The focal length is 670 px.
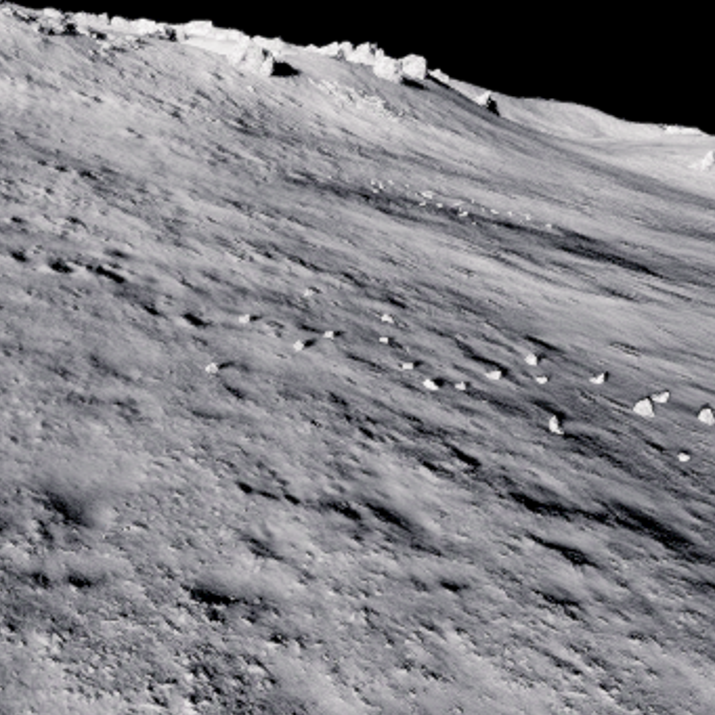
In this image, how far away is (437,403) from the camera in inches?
494

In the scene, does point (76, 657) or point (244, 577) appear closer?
point (76, 657)

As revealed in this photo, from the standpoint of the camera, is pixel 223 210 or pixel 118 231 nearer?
pixel 118 231

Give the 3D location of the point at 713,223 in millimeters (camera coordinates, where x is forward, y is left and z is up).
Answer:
(51142, -25606, 9339)

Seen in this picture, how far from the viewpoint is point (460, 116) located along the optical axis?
74.5m

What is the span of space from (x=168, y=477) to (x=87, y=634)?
290cm

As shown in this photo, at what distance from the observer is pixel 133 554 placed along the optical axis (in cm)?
715

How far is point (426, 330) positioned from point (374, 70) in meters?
66.7

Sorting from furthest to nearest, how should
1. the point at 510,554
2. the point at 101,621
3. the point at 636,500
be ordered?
the point at 636,500
the point at 510,554
the point at 101,621

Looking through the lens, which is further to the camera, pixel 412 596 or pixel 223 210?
pixel 223 210

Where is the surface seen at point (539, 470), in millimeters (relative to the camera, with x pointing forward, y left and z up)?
(10833, -2933, -1870)

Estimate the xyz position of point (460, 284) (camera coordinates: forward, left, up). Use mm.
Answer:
(21384, -3143, 2161)

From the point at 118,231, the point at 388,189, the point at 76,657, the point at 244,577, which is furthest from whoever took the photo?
the point at 388,189

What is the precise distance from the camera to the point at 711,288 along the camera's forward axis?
28768 mm

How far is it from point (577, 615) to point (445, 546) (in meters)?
1.74

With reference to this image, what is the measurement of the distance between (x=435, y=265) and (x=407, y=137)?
122ft

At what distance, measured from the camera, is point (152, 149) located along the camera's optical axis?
33508 mm

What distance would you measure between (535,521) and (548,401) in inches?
187

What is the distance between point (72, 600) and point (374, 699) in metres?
3.13

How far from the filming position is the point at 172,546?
24.3 feet

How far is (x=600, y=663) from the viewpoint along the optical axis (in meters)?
6.92

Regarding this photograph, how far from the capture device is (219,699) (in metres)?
5.58

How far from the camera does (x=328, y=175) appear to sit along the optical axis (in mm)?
37854
